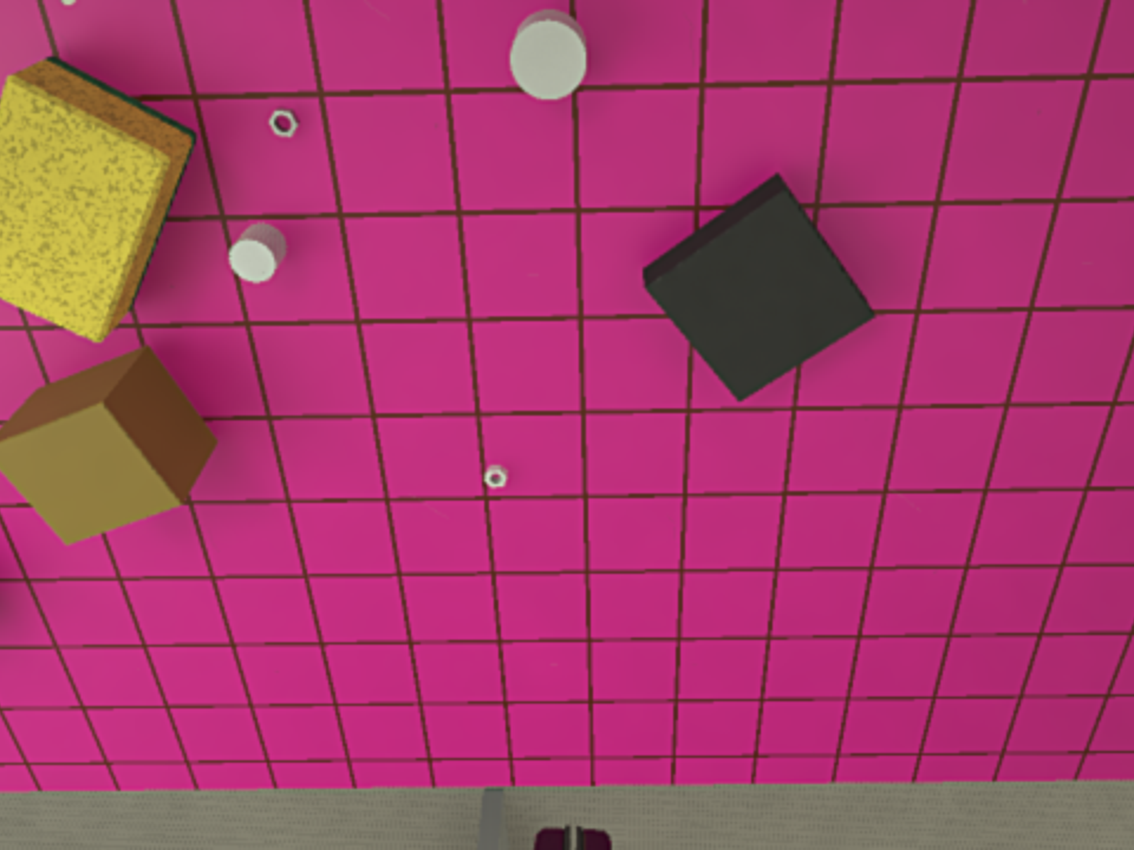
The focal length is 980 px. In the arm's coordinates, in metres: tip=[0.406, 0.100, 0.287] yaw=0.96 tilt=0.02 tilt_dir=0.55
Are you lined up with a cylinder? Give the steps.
Cylinder: pixel (549, 55)
Where the gripper would land: (582, 141)
Offset right in the image: about -0.013 m
Offset up in the image: about 0.037 m
Image right, in the arm's axes = (cos(yaw), sin(yaw)) = (cos(0.96), sin(0.96)) = (0.574, 0.819)
Image up, in the arm's axes = (-sin(yaw), cos(yaw)) = (-0.819, 0.574)
Move = offset right * image right + offset up * image up = -0.013 * (0.574, 0.819) + 0.037 * (-0.819, 0.574) = (-0.038, 0.011) m
Target = tip + move = (0.406, 0.100) + (-0.038, 0.011) = (0.368, 0.111) m
Length of the move = sqrt((-0.038)^2 + 0.011^2) = 0.040 m
Lined up (within 0.02 m)? 0.040 >= 0.02, so no
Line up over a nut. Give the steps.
Nut: pixel (279, 128)
Where the gripper would land: (582, 141)
Offset right in the image: about -0.120 m
Offset up in the image: about 0.003 m
Image right, in the arm's axes = (cos(yaw), sin(yaw)) = (cos(0.96), sin(0.96)) = (0.574, 0.819)
Image up, in the arm's axes = (-sin(yaw), cos(yaw)) = (-0.819, 0.574)
Move = offset right * image right + offset up * image up = -0.120 * (0.574, 0.819) + 0.003 * (-0.819, 0.574) = (-0.071, -0.097) m
Target = tip + move = (0.406, 0.100) + (-0.071, -0.097) = (0.335, 0.003) m
Length of the move = sqrt((-0.071)^2 + (-0.097)^2) = 0.120 m
Lined up before the move (within 0.02 m)? 0.120 >= 0.02, so no
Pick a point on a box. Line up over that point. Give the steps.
Box: pixel (757, 289)
Where the gripper would land: (582, 141)
Offset right in the image: about 0.075 m
Offset up in the image: about -0.053 m
Image right, in the arm's axes = (cos(yaw), sin(yaw)) = (cos(0.96), sin(0.96)) = (0.574, 0.819)
Image up, in the arm's axes = (-sin(yaw), cos(yaw)) = (-0.819, 0.574)
Move = offset right * image right + offset up * image up = 0.075 * (0.574, 0.819) + (-0.053) * (-0.819, 0.574) = (0.086, 0.031) m
Target = tip + move = (0.406, 0.100) + (0.086, 0.031) = (0.492, 0.131) m
Length of the move = sqrt(0.086^2 + 0.031^2) = 0.091 m
Lined up before the move (within 0.02 m)? 0.091 >= 0.02, so no
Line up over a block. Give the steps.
Block: pixel (105, 447)
Where the gripper would land: (582, 141)
Offset right in the image: about -0.200 m
Offset up in the image: about -0.121 m
Image right, in the arm's axes = (cos(yaw), sin(yaw)) = (cos(0.96), sin(0.96)) = (0.574, 0.819)
Image up, in the arm's axes = (-sin(yaw), cos(yaw)) = (-0.819, 0.574)
Move = offset right * image right + offset up * image up = -0.200 * (0.574, 0.819) + (-0.121) * (-0.819, 0.574) = (-0.016, -0.233) m
Target = tip + move = (0.406, 0.100) + (-0.016, -0.233) = (0.390, -0.133) m
Length of the move = sqrt((-0.016)^2 + (-0.233)^2) = 0.234 m
Lined up before the move (within 0.02 m)? 0.234 >= 0.02, so no
